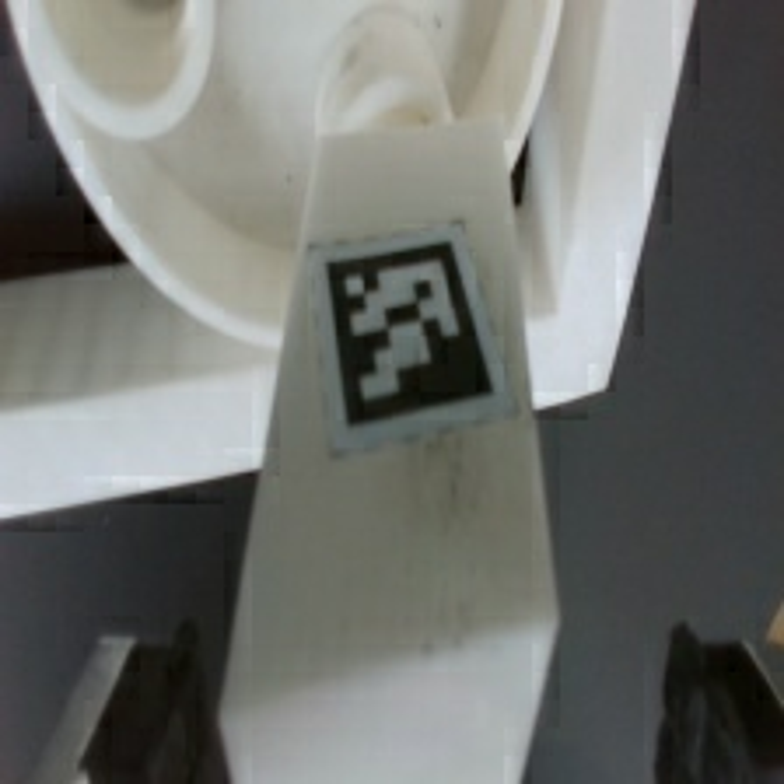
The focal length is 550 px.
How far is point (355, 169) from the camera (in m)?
0.10
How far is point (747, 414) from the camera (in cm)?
22.2
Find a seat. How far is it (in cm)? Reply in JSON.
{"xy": [194, 194], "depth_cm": 13.4}
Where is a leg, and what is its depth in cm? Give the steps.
Position in the image: (404, 526)
Endpoints: (272, 434), (542, 479)
Size in pixels = sqrt((542 - 272)^2 + (479 - 434)^2) = 274 px
Physical size ≈ 3.3 cm
Depth = focal length * physical size / size in pixels = 550 * 3.3 / 274 = 6.6 cm
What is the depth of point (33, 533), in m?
0.18
